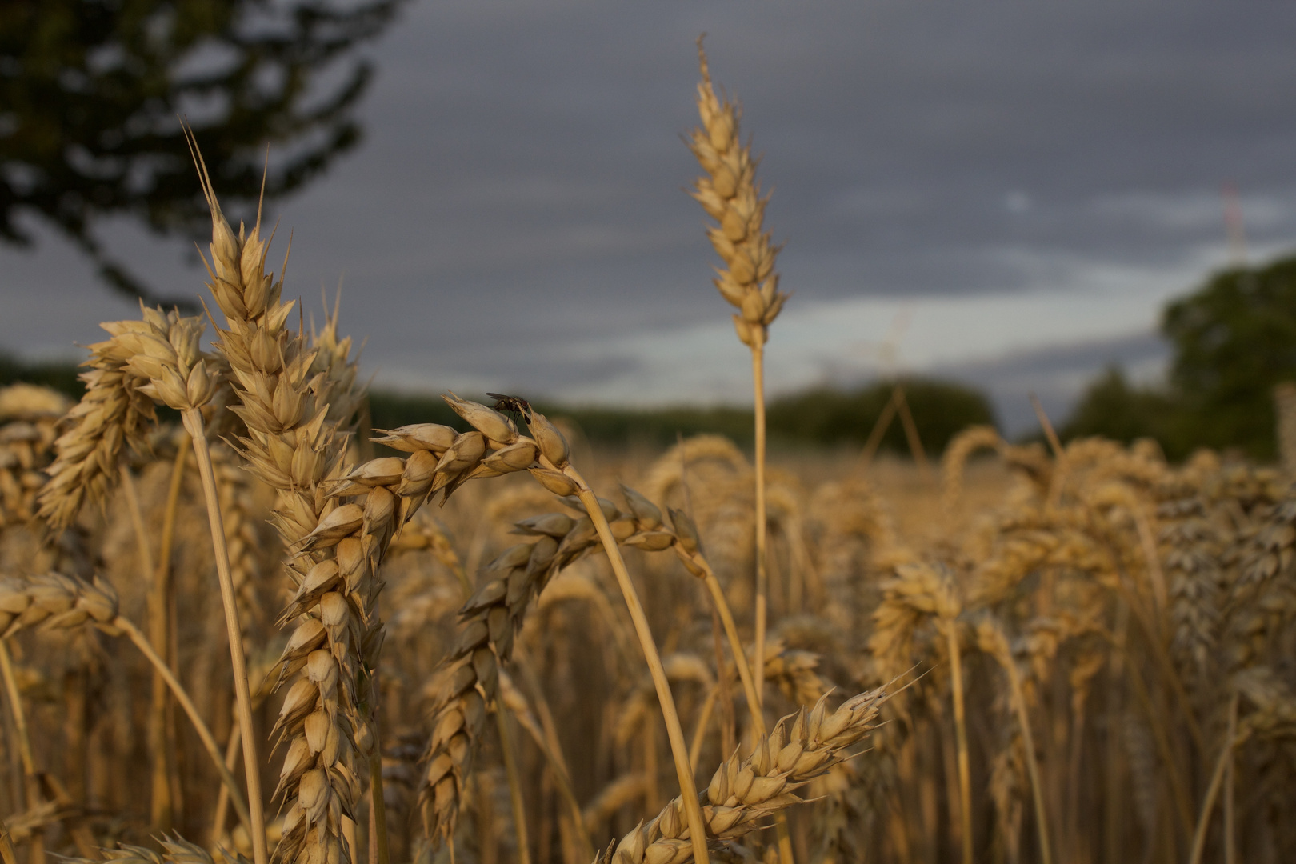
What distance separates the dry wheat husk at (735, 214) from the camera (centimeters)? About 32.7 centimeters.
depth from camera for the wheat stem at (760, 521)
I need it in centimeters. About 32.1 centimeters.
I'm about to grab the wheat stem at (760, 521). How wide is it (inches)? About 0.1 inches.
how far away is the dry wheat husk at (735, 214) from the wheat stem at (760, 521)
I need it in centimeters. About 9.3 centimeters.
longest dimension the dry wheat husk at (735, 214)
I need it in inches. About 3.7 inches.
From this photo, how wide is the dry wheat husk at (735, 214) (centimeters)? About 1.6 centimeters.
